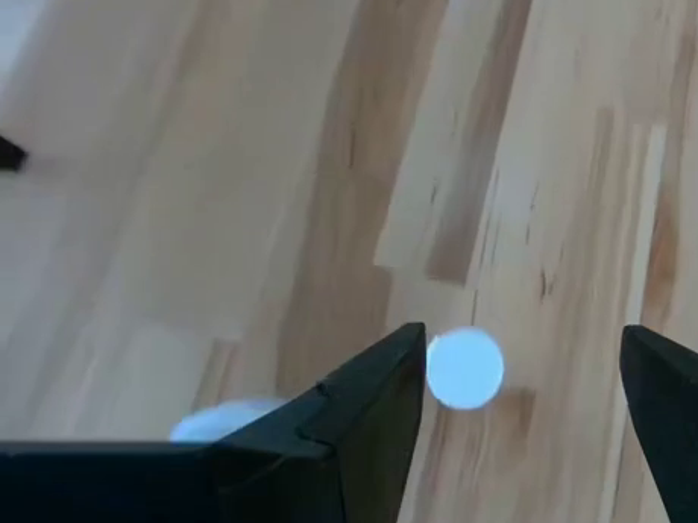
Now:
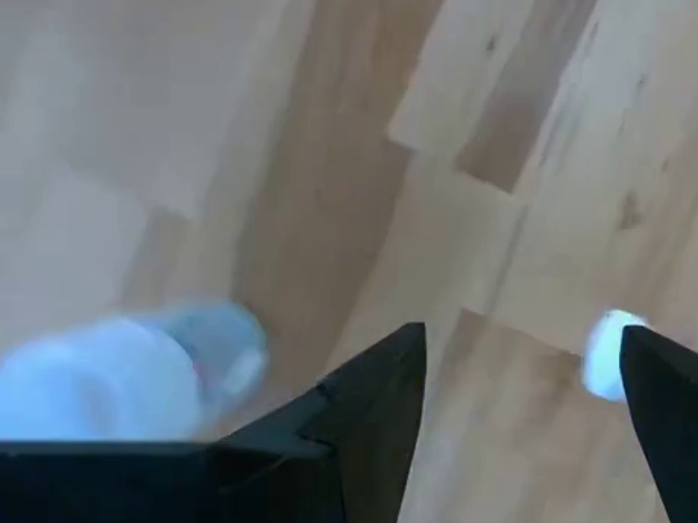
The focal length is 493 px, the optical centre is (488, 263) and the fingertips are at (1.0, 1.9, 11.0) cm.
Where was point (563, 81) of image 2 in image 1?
[484, 208]
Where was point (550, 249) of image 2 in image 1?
[497, 324]
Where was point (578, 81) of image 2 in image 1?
[494, 204]
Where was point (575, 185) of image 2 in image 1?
[505, 272]
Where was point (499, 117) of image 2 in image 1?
[448, 236]
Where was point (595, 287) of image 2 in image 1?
[532, 344]
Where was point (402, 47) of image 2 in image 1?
[375, 205]
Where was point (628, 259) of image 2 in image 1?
[549, 321]
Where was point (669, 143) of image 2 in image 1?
[561, 231]
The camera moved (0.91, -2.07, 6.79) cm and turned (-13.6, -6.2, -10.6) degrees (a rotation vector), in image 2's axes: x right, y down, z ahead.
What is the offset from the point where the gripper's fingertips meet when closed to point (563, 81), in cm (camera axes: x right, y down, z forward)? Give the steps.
Same point in image 1: (484, 208)
Lens distortion: small
Without the rotation = (484, 208) rotated by (13.6, 6.2, 10.6) degrees = (561, 89)
Shift in y = 89 - 81 = 8 px, too small to triangulate
Estimated depth: about 15.6 cm
Right of the camera = (x - centre x) * depth / focal length = (563 - 488) * 15.6 / 493 = 2.4 cm
Down from the camera = (y - centre y) * depth / focal length = (81 - 263) * 15.6 / 493 = -5.8 cm
From the fingertips = (right, down, depth) - fingertips = (2.4, -5.8, 15.6) - (1.0, 1.9, 11.0) = (1.4, -7.7, 4.6) cm
If I closed now, would that point be between the fingertips? no
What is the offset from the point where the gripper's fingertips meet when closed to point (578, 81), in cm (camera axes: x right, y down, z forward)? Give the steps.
Same point in image 1: (494, 204)
Lens distortion: small
Without the rotation = (494, 204) rotated by (13.6, 6.2, 10.6) degrees = (572, 86)
Shift in x = 572 - 578 = -6 px, too small to triangulate
Estimated depth: about 15.6 cm
Right of the camera = (x - centre x) * depth / focal length = (578 - 488) * 15.6 / 493 = 2.8 cm
Down from the camera = (y - centre y) * depth / focal length = (81 - 263) * 15.6 / 493 = -5.8 cm
From the fingertips = (right, down, depth) - fingertips = (2.8, -5.8, 15.6) - (1.0, 1.9, 11.0) = (1.8, -7.7, 4.6) cm
If I closed now, would that point be between the fingertips? no
